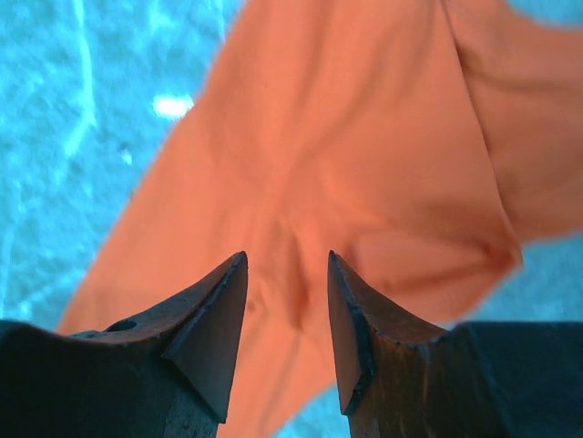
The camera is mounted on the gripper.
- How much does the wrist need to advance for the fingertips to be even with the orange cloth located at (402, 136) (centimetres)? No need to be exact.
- It's 10 centimetres.
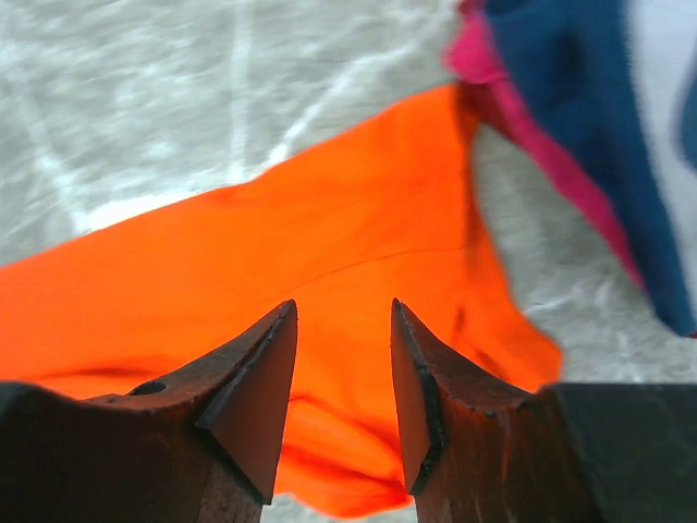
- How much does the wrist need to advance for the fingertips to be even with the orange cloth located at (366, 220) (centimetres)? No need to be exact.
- It's 11 centimetres.
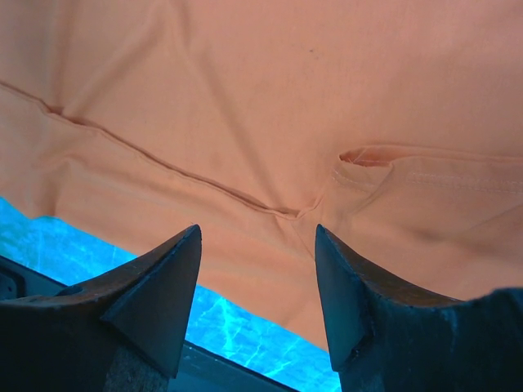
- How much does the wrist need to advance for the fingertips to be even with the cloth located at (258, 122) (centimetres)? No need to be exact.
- It's 12 centimetres.
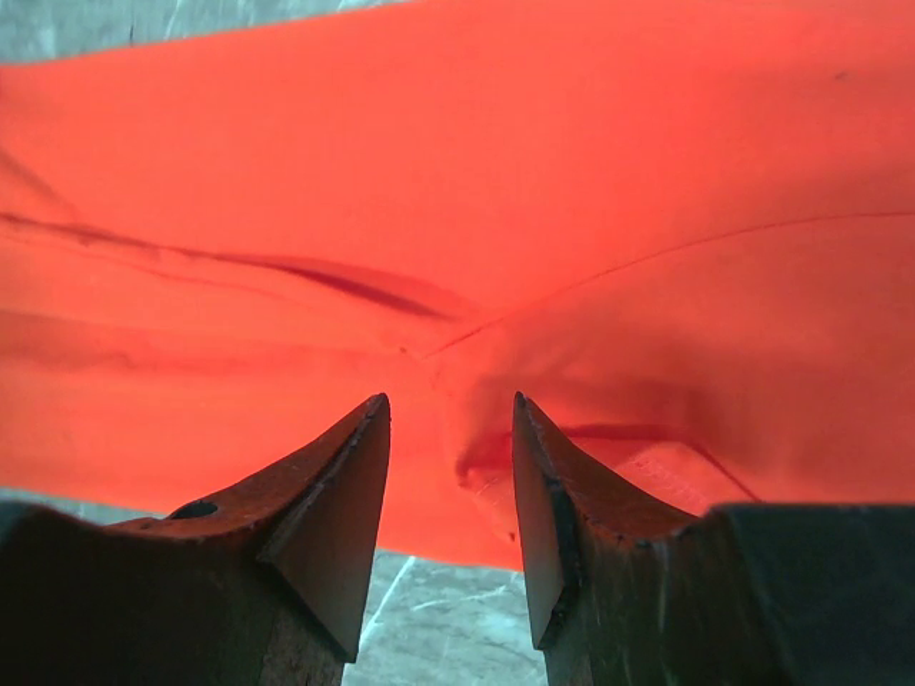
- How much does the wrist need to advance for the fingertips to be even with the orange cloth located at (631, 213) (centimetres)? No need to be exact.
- It's 7 centimetres.
